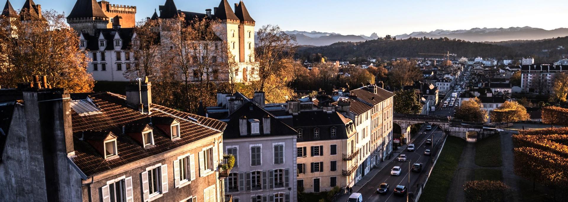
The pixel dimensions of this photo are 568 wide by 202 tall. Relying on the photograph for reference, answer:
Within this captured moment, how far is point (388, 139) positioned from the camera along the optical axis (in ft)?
244

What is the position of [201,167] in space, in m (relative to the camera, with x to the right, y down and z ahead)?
(-5.02, 4.03, 27.06)

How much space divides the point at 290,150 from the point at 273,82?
3671 centimetres

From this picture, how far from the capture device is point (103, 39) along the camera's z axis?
78.4 meters

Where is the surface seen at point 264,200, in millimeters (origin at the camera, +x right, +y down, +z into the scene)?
(-1784, 8894, 40000)

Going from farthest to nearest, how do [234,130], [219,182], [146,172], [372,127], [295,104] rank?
[372,127], [295,104], [234,130], [219,182], [146,172]

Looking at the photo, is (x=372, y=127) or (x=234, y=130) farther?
(x=372, y=127)

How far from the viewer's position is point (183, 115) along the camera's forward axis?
2944 cm

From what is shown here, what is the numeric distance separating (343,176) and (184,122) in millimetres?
27502

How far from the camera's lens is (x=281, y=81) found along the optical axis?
77.4 m

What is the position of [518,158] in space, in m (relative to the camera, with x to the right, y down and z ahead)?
(28.62, 7.07, 54.72)

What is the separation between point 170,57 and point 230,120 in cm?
3156

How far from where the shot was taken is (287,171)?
39625 millimetres

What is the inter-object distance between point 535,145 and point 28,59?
63.2m

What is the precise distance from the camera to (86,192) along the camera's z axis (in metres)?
19.5

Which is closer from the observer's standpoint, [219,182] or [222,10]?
[219,182]

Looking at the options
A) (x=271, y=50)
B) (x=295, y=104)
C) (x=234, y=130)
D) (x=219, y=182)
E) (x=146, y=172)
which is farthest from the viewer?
(x=271, y=50)

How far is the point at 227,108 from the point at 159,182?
734 inches

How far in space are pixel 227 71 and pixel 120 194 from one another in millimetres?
47326

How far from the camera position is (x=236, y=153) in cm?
3816

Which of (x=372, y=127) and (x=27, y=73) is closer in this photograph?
(x=27, y=73)

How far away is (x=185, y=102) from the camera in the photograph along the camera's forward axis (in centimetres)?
6450

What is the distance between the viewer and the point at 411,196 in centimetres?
4756
